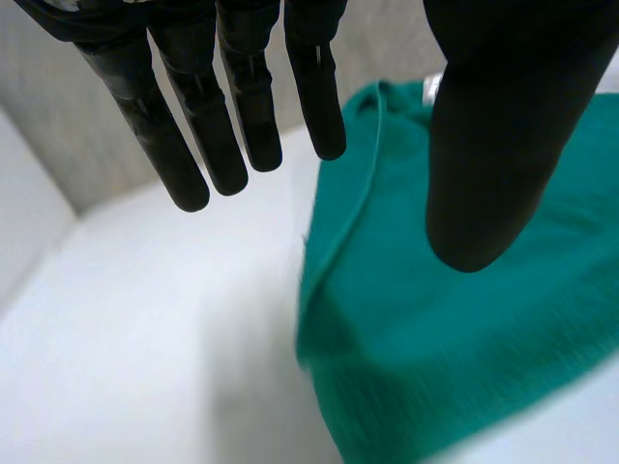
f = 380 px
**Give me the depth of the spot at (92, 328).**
Approximately 33.5 cm.

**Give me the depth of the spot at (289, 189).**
Approximately 46.2 cm.

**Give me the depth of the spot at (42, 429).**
Approximately 25.0 cm.

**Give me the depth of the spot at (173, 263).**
Approximately 39.3 cm.

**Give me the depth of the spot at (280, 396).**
Approximately 21.2 cm.

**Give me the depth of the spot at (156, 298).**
Approximately 34.4 cm.

